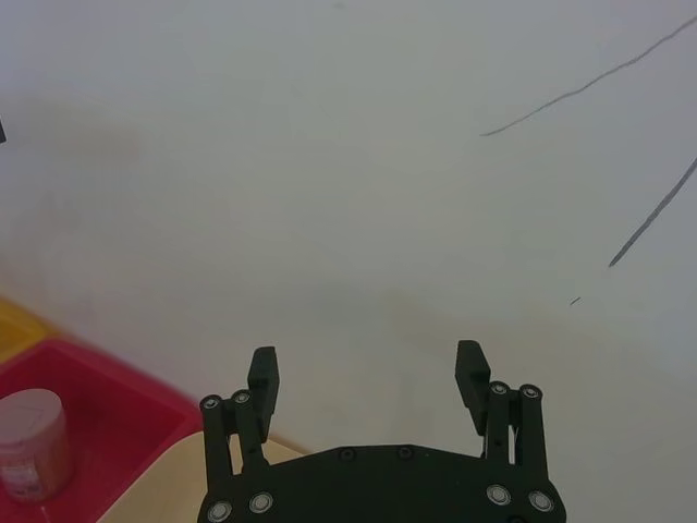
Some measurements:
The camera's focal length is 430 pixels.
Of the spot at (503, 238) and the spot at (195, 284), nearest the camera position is the spot at (503, 238).
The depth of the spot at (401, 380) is 27.6 cm.
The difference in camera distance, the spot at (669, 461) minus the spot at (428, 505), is 11.8 cm.
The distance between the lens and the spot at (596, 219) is 18.5 cm.
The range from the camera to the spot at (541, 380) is 22.7 cm.
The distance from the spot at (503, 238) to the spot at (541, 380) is 8.2 cm.
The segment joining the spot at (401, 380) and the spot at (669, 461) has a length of 14.3 cm.
